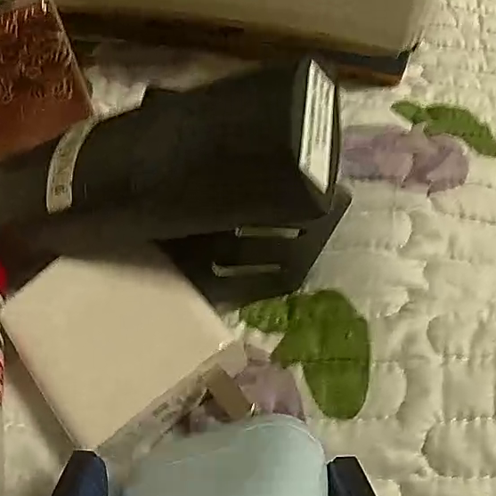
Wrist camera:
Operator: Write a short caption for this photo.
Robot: Assorted items on a floral quilt
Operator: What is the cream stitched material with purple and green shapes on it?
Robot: It is a quilted cover with a floral pattern.
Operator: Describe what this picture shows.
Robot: Several dark and pale objects lie piled together on a cream quilted cover with purple and green flower shapes, with part of a gripper at the bottom edge.
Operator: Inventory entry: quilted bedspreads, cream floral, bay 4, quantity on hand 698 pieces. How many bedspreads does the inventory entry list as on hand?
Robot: 698 pieces
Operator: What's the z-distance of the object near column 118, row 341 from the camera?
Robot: 0.135 meters
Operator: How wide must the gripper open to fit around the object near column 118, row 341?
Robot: 0.047 meters
